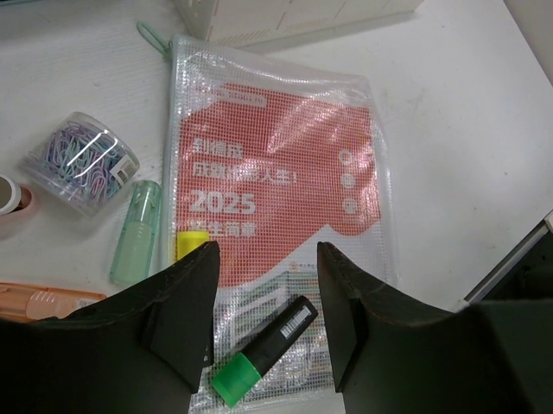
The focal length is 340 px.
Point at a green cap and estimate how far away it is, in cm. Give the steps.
Pixel: (236, 379)
Endpoints: (220, 395), (251, 364)
Span in pixels = sqrt((251 - 220)^2 + (395 - 364)^2) = 44 px
Physical span: about 3.2 cm
Depth = focal length * physical span / span in pixels = 340 * 3.2 / 44 = 24.7 cm
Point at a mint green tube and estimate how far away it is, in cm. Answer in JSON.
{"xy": [138, 231], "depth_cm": 26.1}
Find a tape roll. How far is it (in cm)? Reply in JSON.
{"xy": [10, 197], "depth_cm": 21.1}
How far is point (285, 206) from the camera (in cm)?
32.4
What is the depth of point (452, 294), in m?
0.378
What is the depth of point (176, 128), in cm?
29.7
